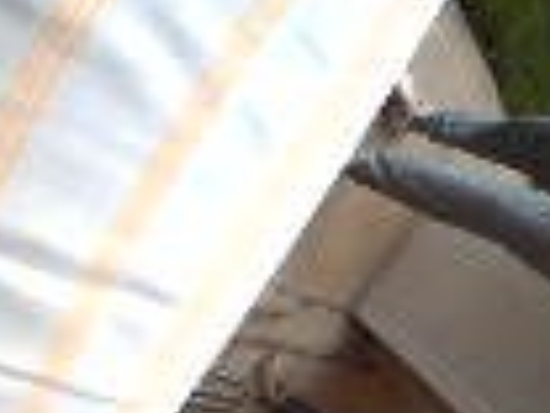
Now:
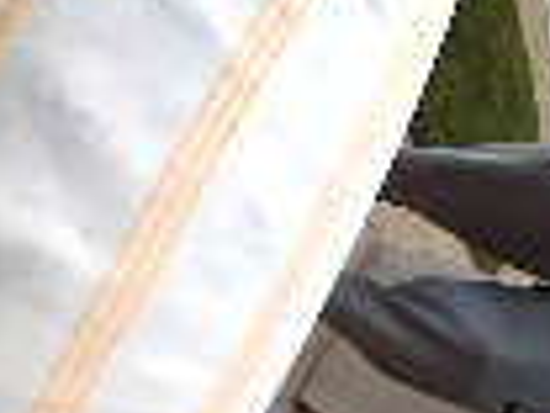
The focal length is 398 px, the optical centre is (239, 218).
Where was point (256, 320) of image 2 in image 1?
[387, 13]
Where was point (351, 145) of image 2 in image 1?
out of view
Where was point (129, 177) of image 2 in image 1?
out of view
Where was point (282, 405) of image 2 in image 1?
[333, 316]
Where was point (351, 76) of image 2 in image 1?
out of view
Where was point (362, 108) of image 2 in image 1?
out of view
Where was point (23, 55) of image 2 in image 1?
out of view
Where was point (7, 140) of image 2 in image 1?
out of view
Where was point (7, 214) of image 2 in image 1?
out of view
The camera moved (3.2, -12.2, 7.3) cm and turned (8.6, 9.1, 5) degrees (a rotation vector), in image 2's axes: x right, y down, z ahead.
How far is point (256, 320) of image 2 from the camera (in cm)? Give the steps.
Match in image 1: (387, 13)
Lens distortion: too large to triangulate
Depth: about 14.4 cm
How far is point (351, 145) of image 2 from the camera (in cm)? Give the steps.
Match in image 1: out of view, so can't triangulate
Depth: about 15.1 cm
